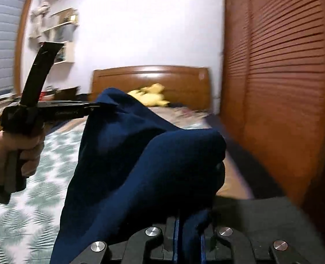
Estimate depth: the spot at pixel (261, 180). 0.55 m.
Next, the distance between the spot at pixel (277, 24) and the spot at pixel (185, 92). 1.46 m.
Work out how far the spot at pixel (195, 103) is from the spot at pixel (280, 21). 1.50 m.
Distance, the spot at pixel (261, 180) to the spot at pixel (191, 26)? 1.90 m.
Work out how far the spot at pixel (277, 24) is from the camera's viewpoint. 0.50 m.
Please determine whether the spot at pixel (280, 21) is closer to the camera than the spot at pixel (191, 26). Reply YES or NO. YES.
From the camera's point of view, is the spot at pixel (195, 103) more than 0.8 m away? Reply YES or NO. YES.
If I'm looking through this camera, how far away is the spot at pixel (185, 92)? 1.95 m.
